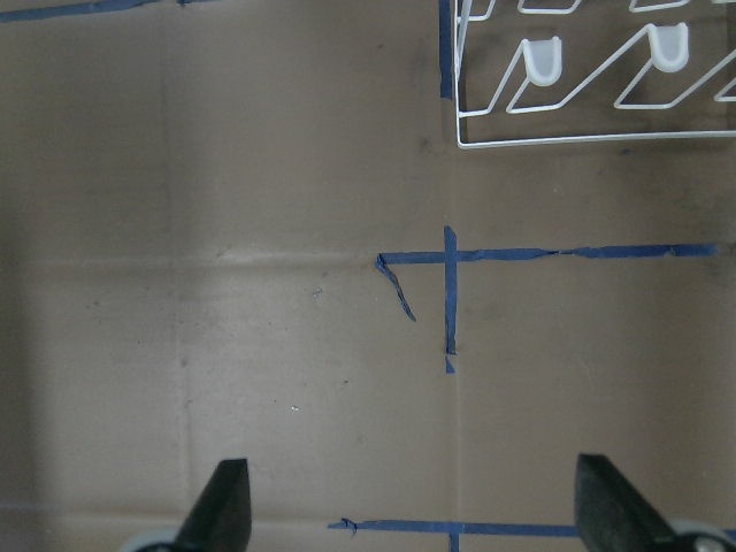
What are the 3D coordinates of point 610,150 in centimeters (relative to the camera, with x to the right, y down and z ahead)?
(19.7, -10.3, 43.9)

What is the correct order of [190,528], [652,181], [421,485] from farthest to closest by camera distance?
[421,485], [652,181], [190,528]

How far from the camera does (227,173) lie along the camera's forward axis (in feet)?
1.569

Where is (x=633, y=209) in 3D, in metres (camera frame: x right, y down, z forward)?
(0.216, -0.054, 0.439)

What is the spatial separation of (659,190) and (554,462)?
9.60 inches

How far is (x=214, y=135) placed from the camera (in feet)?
1.568

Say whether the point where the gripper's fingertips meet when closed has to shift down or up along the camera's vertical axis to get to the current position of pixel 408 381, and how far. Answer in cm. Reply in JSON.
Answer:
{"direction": "down", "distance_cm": 3.5}

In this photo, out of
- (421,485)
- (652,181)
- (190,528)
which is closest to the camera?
(190,528)

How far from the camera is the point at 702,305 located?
1.432ft

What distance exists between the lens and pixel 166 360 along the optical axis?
49.5cm

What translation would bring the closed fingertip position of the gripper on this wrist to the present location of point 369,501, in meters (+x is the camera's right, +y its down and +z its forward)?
(-0.012, 0.145, 0.319)

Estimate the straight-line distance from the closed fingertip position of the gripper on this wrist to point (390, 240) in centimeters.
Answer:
31.7

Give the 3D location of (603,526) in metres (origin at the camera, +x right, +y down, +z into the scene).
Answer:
(0.056, 0.060, 0.128)

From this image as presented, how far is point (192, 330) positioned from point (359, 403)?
0.545 ft

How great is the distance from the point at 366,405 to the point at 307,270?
13.0cm

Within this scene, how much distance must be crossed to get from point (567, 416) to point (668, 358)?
96mm

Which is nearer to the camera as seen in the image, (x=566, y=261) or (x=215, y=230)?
(x=566, y=261)

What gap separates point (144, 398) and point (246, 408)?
9.9cm

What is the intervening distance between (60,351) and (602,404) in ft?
1.621

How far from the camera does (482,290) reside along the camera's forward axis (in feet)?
1.500

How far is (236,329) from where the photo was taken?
0.485 m

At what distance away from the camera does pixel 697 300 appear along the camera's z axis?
1.433 feet

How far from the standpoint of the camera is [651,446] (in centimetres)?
44.7

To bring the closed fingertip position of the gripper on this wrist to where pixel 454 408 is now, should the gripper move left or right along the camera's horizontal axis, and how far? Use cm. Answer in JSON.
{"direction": "right", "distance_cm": 6.2}

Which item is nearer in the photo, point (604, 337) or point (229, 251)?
point (604, 337)

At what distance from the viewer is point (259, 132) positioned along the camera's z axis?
473 mm

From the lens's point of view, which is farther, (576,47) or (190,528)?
(576,47)
